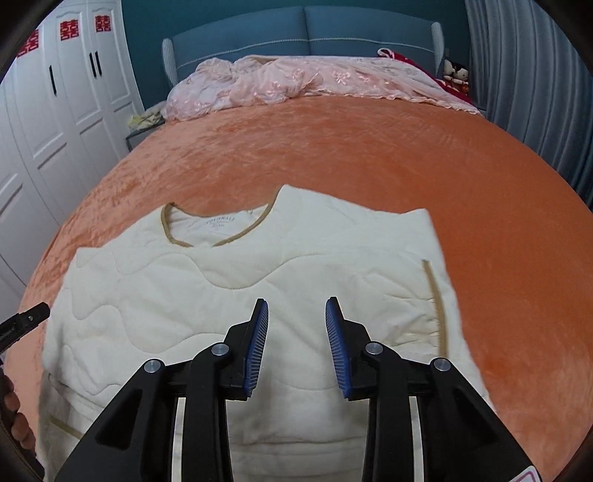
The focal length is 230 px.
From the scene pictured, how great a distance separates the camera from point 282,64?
90.2 cm

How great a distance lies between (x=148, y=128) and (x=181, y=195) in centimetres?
138.5

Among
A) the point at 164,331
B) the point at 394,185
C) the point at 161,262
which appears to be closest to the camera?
the point at 164,331

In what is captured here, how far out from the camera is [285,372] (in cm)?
13.8

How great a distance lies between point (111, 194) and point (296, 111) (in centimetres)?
64.7

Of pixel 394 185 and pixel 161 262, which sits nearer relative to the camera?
pixel 161 262

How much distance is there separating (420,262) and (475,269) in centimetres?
10.3

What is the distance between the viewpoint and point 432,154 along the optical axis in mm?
416

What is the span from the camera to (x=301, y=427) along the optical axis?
11.0 centimetres

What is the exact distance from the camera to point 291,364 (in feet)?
0.463

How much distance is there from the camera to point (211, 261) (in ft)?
0.725

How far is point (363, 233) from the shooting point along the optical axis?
227 millimetres

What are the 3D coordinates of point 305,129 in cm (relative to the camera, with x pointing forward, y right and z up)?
(54.7, 2.4, 31.4)

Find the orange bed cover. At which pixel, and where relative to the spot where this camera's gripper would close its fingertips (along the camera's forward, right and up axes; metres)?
[370,156], offset (0.285, 0.147, 0.222)

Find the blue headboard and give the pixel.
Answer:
[296, 33]

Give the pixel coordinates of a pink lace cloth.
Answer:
(296, 81)

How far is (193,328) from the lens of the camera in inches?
6.66

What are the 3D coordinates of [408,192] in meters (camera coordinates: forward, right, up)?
(0.323, 0.175, 0.089)

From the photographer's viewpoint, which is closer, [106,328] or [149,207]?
[106,328]

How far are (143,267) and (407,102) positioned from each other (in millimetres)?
1154
